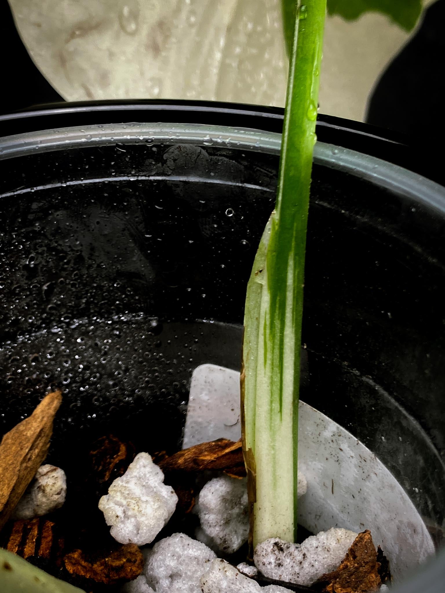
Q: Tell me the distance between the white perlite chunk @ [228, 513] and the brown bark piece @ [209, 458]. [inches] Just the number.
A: 0.3
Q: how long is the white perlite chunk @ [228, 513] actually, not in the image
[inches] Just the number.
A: 0.7
